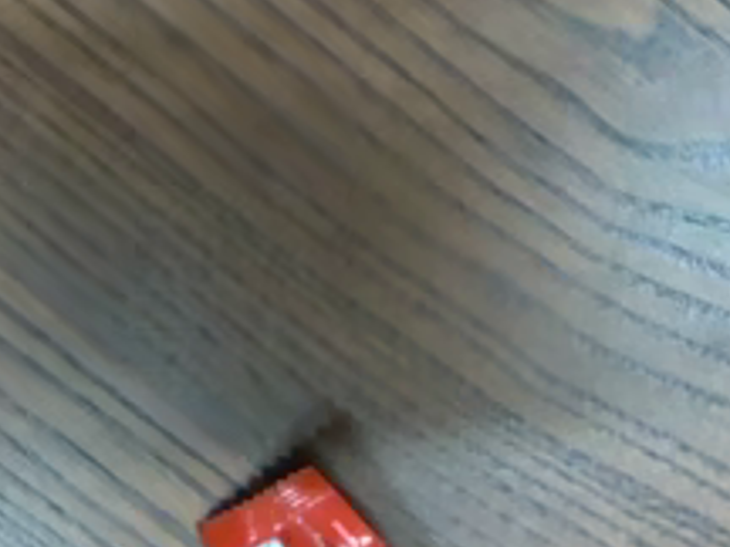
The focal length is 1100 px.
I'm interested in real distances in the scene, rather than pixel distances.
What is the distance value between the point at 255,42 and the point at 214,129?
0.063 ft

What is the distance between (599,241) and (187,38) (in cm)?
9.1

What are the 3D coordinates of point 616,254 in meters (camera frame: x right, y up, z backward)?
(0.050, 0.004, -0.218)

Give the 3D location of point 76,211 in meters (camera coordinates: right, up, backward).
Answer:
(-0.058, 0.013, -0.221)

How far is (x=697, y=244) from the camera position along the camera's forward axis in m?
0.217

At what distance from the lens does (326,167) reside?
0.217m

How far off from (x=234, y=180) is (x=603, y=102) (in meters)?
0.074

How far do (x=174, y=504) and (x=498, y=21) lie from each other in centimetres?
11.8

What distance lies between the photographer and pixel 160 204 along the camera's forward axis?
0.721 ft

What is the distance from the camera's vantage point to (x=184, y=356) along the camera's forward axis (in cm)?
22.6

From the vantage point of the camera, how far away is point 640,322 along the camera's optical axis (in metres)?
0.221

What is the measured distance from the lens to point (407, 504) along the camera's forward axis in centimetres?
23.0

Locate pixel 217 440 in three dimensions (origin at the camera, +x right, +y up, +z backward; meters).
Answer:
(-0.030, -0.033, -0.229)

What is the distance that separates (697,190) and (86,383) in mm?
129

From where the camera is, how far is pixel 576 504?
22.9 cm

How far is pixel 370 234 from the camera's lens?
21.9 centimetres

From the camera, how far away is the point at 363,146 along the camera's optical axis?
21.6cm

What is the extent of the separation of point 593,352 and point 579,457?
2.2 cm
